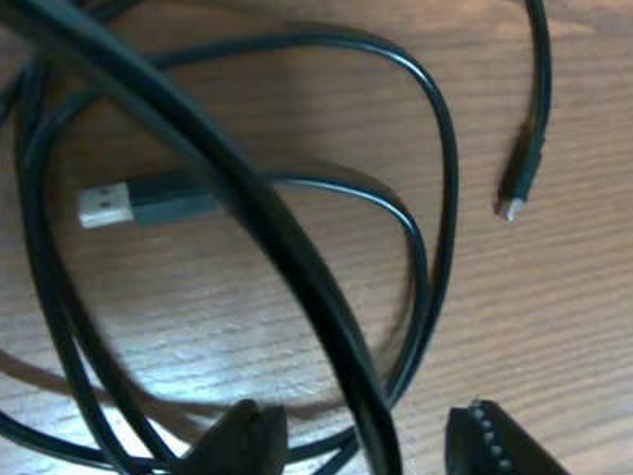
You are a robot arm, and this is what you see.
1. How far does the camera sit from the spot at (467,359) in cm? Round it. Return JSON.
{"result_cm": 18}
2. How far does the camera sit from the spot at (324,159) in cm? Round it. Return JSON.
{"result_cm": 16}
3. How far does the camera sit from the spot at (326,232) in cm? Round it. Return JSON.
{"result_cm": 16}
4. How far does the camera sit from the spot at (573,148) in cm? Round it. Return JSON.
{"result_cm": 19}
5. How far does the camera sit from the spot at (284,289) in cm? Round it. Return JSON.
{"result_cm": 16}
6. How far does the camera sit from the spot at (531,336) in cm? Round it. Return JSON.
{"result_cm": 19}
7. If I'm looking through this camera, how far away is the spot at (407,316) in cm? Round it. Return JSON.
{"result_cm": 17}
